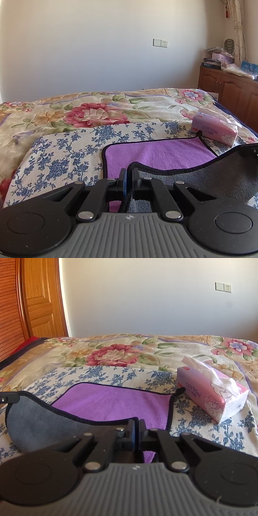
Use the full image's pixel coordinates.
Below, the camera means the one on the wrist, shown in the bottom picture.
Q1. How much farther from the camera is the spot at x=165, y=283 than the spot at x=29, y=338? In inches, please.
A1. Roughly 12.5 inches

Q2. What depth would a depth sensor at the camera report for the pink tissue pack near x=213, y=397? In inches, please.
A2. Roughly 9.4 inches

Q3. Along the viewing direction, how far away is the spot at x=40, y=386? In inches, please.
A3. Roughly 17.7 inches

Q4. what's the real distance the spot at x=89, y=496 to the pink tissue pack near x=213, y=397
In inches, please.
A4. Roughly 10.3 inches

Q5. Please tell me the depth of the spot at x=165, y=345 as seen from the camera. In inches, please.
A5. Roughly 27.4 inches

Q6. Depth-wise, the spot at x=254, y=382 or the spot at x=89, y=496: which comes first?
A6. The spot at x=89, y=496

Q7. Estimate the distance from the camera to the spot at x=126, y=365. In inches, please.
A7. Roughly 20.6 inches

